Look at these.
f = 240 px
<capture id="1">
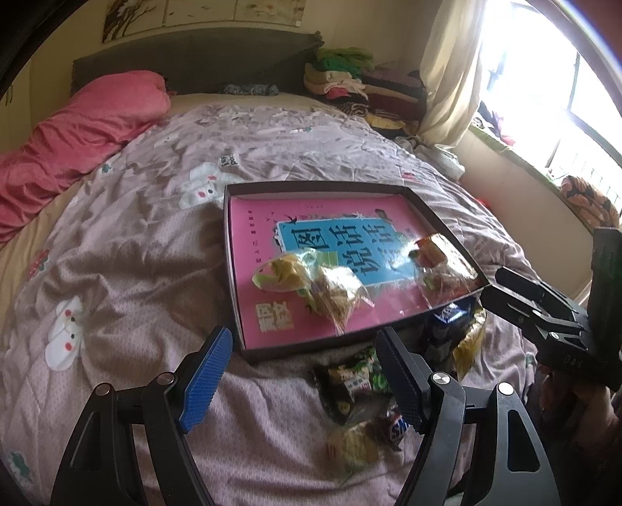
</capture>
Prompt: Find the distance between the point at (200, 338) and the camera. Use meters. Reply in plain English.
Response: Estimated at 0.174 metres.

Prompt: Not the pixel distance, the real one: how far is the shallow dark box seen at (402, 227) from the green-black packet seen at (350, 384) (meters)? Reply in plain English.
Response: Just about 0.256 metres.

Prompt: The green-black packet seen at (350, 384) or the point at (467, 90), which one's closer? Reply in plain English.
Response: The green-black packet seen at (350, 384), it seems.

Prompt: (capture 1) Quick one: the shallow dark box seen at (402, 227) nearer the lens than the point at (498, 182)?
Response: yes

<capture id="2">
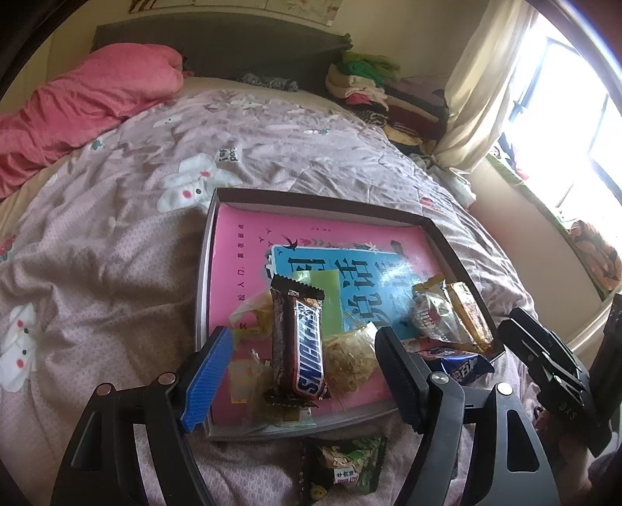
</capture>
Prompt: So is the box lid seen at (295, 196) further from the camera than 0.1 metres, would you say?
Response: yes

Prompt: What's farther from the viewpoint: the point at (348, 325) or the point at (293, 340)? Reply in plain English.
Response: The point at (348, 325), by depth.

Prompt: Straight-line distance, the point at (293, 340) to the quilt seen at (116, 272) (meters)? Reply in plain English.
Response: About 0.148 metres, straight-line.

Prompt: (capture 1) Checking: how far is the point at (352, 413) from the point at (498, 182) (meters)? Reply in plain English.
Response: The distance is about 1.864 metres.

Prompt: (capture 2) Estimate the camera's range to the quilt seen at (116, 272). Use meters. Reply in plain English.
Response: That's 0.146 metres.

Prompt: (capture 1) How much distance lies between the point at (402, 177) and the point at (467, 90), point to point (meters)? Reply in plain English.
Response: Estimated: 1.455 metres.

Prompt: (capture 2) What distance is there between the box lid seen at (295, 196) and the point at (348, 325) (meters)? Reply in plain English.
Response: About 0.153 metres.

